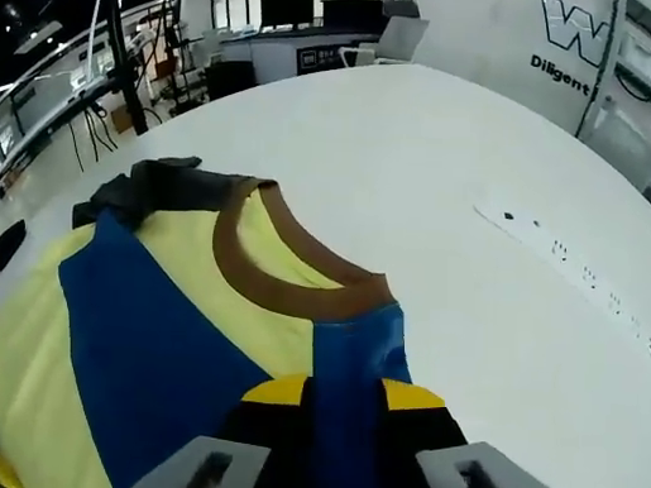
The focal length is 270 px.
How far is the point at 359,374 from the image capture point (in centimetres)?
11.1

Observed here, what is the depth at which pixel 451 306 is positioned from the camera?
0.471ft

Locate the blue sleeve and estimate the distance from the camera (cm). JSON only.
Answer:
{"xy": [355, 352], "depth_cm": 11.9}

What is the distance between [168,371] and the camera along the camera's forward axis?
11.4 centimetres

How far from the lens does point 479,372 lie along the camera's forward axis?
115 millimetres

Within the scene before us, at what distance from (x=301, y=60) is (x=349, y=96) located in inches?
64.26

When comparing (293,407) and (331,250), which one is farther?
(331,250)

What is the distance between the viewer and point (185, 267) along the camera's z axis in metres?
0.160

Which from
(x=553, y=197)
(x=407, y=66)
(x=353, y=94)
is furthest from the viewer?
(x=407, y=66)

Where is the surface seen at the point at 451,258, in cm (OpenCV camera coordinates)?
(8.6, 0.9, 16.8)

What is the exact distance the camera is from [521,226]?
0.190m

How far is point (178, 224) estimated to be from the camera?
7.42 inches

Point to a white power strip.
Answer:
[574,269]

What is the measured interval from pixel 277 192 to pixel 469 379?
0.607ft

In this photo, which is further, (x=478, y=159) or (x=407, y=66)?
(x=407, y=66)

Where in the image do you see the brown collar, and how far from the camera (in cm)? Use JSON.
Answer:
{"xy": [286, 277], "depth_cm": 15.3}

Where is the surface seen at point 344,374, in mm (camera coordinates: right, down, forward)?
(8, 60, 112)

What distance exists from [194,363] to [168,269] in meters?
0.072

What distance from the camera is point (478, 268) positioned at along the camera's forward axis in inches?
6.36

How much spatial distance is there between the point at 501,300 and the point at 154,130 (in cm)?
50.1
